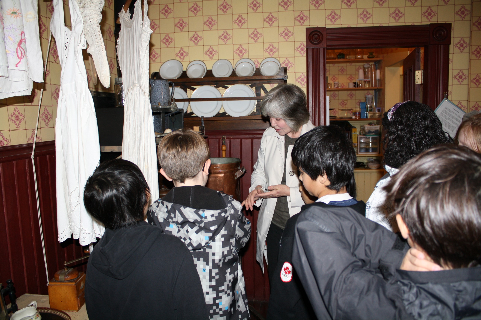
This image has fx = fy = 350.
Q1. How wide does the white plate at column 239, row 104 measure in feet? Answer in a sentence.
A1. That'd be about 0.7 ft.

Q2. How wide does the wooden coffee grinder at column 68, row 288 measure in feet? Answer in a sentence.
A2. That'd be about 0.5 ft.

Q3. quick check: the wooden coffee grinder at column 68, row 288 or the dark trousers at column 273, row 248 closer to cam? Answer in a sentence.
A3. The wooden coffee grinder is the nearer one.

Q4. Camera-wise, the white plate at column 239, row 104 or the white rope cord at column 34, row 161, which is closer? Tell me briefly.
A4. Closer: the white rope cord

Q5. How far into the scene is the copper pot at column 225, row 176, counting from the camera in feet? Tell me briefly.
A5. Around 6.0 ft.

